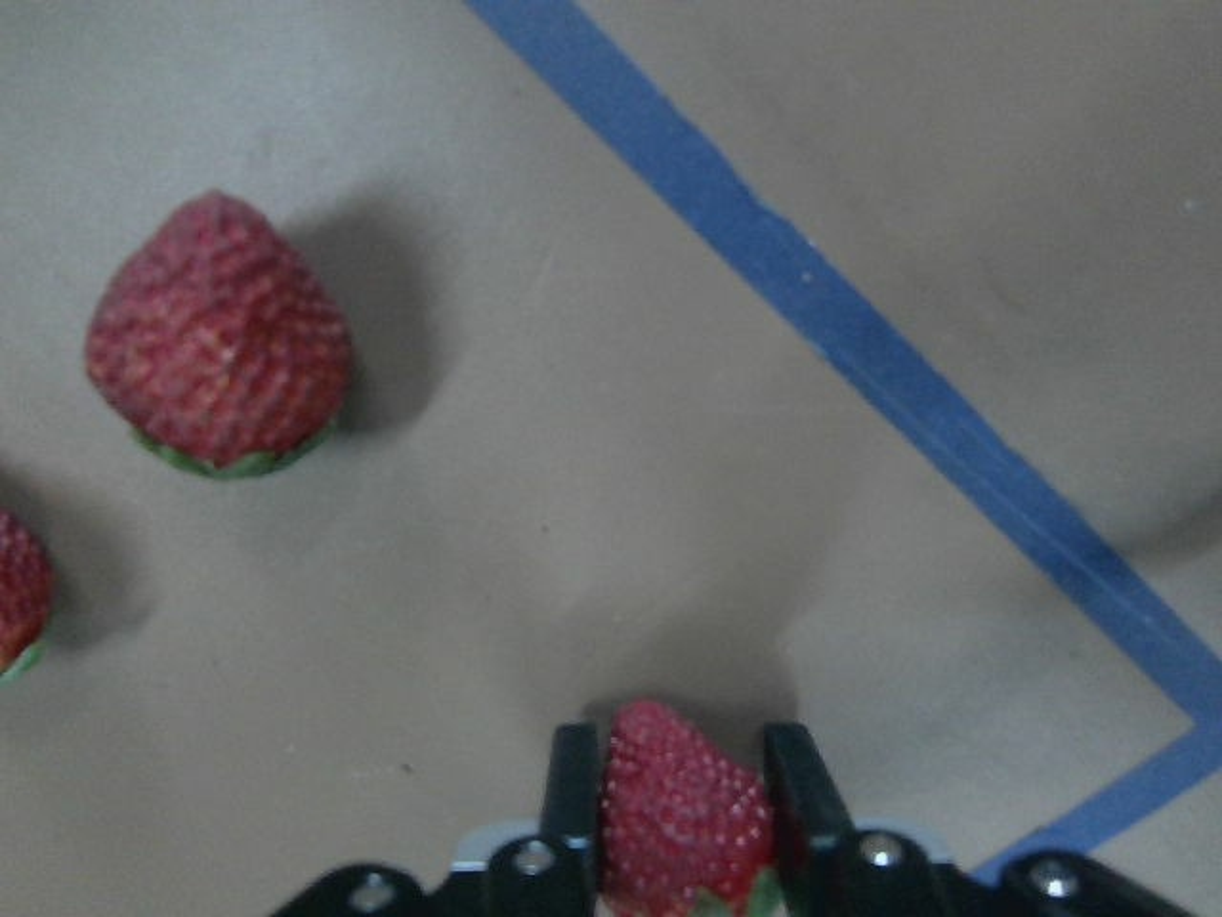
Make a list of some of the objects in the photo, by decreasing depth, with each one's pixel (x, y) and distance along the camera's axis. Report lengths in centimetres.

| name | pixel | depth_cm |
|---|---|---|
| blue tape | [1194, 757] | 14.9 |
| blue tape | [554, 39] | 11.7 |

